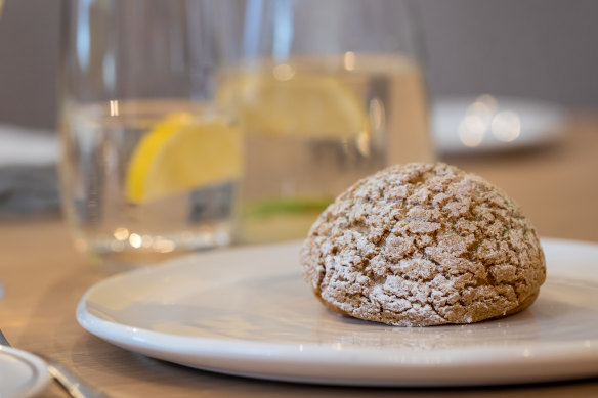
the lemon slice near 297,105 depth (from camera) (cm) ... 58.8
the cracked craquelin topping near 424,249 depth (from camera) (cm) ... 42.8
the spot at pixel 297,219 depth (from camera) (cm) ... 58.6
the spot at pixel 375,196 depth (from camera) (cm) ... 44.3
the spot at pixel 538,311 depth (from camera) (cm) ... 43.5
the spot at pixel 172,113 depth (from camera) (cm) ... 55.5
